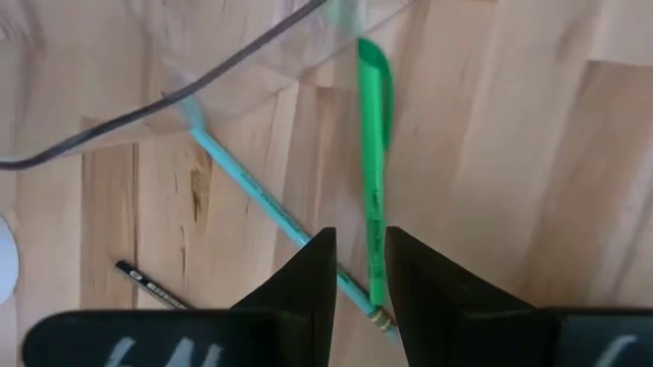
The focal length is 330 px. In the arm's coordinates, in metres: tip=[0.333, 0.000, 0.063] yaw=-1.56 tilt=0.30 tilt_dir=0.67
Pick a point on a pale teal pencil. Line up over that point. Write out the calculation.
Pale teal pencil: at (264, 204)
Where the gripper would land: (376, 203)
Error right in the picture ≈ -0.062 m
Error up in the picture ≈ -0.002 m
Picture right, in the arm's axes = (cos(yaw), sin(yaw)) = (cos(-1.56), sin(-1.56)) = (0.011, -1.000)
Picture up, in the arm's axes = (-sin(yaw), cos(yaw)) = (1.000, 0.011)
Move = error right × picture right + error up × picture up = -0.062 × (0.011, -1.000) + (-0.002) × (1.000, 0.011) = (-0.003, 0.062) m
New position = tip + move = (0.333, 0.000) + (-0.003, 0.062) = (0.330, 0.062) m
Length of the move = √((-0.003)² + 0.062²) = 0.062 m
Already lined up (within 0.02 m)? 0.062 ≥ 0.02, so no
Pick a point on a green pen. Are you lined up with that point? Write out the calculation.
Green pen: at (372, 153)
Where the gripper would land: (376, 203)
Error right in the picture ≈ -0.002 m
Error up in the picture ≈ 0.027 m
Picture right, in the arm's axes = (cos(yaw), sin(yaw)) = (cos(-1.56), sin(-1.56)) = (0.011, -1.000)
Picture up, in the arm's axes = (-sin(yaw), cos(yaw)) = (1.000, 0.011)
Move = error right × picture right + error up × picture up = -0.002 × (0.011, -1.000) + 0.027 × (1.000, 0.011) = (0.027, 0.002) m
New position = tip + move = (0.333, 0.000) + (0.027, 0.002) = (0.360, 0.002) m
Length of the move = √(0.027² + 0.002²) = 0.027 m
Lined up (within 0.02 m)? 0.027 ≥ 0.02, so no
